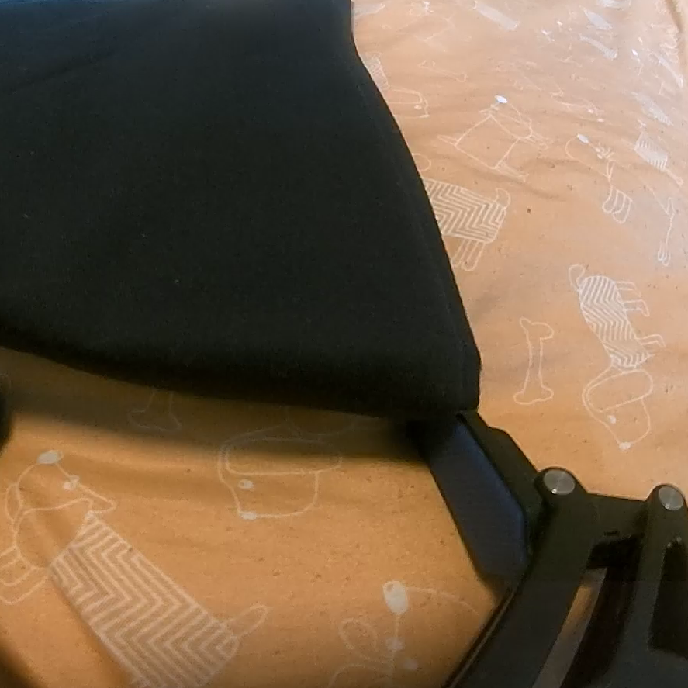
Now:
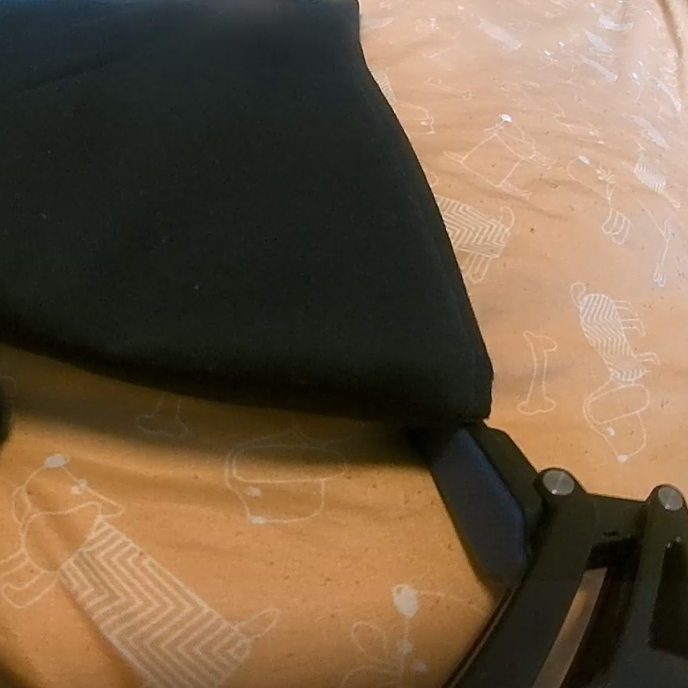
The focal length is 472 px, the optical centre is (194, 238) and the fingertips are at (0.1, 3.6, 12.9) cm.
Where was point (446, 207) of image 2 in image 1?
[439, 190]
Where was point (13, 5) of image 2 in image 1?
[5, 9]
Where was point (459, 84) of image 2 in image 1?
[454, 66]
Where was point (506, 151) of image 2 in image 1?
[501, 132]
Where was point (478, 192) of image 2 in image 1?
[473, 175]
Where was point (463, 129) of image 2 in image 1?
[457, 112]
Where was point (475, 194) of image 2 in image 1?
[470, 176]
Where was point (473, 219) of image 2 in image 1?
[468, 200]
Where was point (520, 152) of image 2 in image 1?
[517, 132]
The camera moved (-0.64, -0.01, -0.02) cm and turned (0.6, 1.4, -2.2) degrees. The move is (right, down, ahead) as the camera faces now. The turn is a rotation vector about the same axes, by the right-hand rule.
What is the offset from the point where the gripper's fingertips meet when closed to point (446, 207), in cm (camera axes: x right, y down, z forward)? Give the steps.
Match in image 1: (439, 190)
Lens distortion: too large to triangulate
Depth: about 14.3 cm
Right of the camera: about 8.5 cm
Down from the camera: about -1.0 cm
From the fingertips = (right, down, depth) - fingertips = (8.5, -1.0, 14.3) - (0.1, 3.6, 12.9) = (8.4, -4.6, 1.4) cm
Between the fingers? no
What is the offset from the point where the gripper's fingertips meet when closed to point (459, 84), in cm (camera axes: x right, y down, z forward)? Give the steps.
Match in image 1: (454, 66)
Lens distortion: significant, but it mostly cancels in the depth
Without the rotation = (454, 66) rotated by (-0.6, -1.4, 2.2) degrees = (444, 83)
Disparity in x = 444 - 459 = -15 px
Pixels from centre = 444 - 194 = 250 px
Depth = (focal length * move right - pixels from centre * move ahead) / disparity = (472 * (-0.64) - 250 * (-0.02)) / (-15) = (-302.08 - (-5)) / (-15) = -297.08 / (-15) = 19.8 cm
Right of the camera: about 13.1 cm
Down from the camera: about -7.6 cm
From the fingertips = (right, down, depth) - fingertips = (13.1, -7.6, 19.8) - (0.1, 3.6, 12.9) = (13.0, -11.2, 6.9) cm
Between the fingers? no
